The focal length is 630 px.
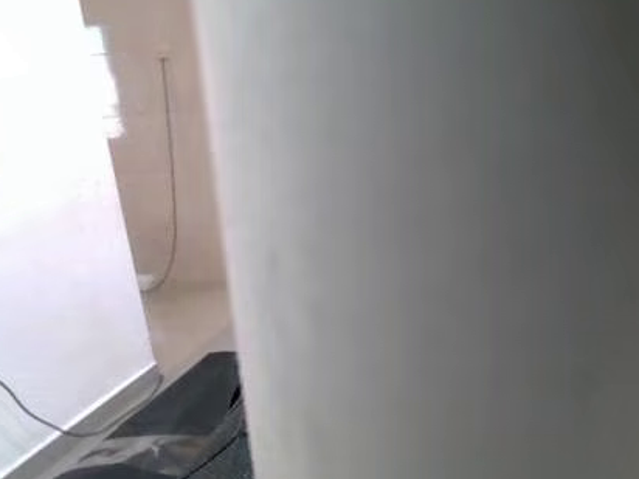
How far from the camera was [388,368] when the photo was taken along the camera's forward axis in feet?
0.162

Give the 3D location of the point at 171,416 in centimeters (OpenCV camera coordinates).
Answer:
(-15.7, 19.1, 68.0)

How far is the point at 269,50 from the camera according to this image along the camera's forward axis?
47mm

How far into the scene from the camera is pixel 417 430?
5.0 centimetres

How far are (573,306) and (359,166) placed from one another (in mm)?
19

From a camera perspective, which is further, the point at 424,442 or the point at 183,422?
the point at 183,422

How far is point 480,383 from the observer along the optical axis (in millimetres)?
47

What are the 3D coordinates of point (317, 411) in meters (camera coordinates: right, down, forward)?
(0.000, 0.015, 0.054)

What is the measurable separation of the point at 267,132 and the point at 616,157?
25mm

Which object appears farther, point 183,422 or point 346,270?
point 183,422

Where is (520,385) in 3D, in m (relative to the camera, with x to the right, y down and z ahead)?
(0.015, 0.011, 0.046)

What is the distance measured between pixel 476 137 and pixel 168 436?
0.651 metres

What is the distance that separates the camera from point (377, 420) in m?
0.051

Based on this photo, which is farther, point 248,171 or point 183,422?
point 183,422

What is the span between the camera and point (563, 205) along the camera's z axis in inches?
1.65

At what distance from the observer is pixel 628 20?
3.8 centimetres

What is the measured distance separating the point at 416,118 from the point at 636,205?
16mm

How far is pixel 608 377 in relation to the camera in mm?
45

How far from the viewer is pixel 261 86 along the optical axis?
4.9cm
